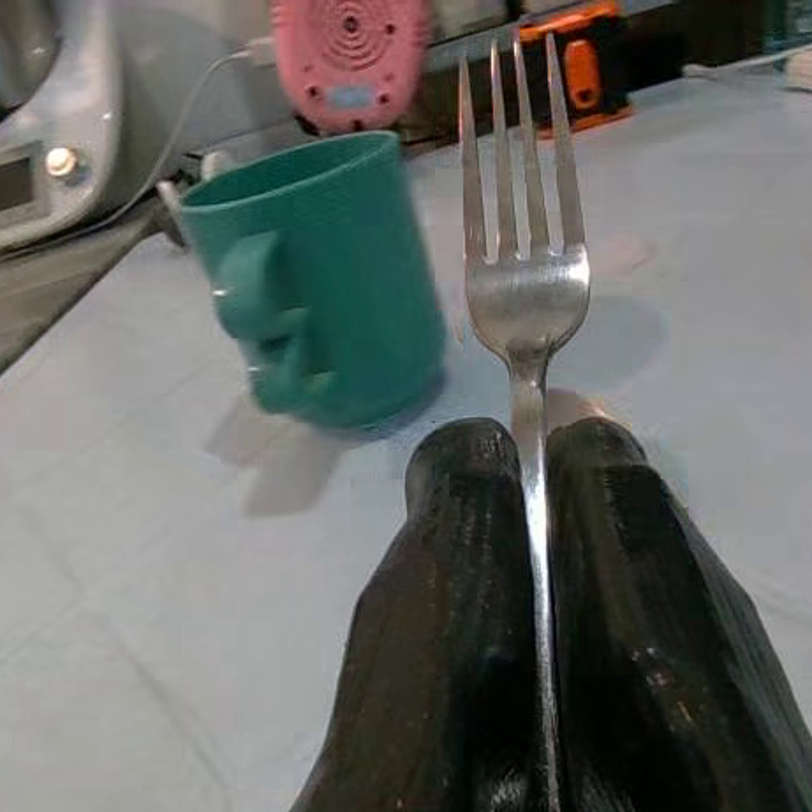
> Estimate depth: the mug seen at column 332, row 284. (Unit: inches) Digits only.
8.6
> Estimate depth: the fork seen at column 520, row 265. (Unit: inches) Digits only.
5.1
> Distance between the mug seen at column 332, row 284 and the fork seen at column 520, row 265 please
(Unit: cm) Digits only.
10.2
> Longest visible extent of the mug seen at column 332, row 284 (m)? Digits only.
0.109
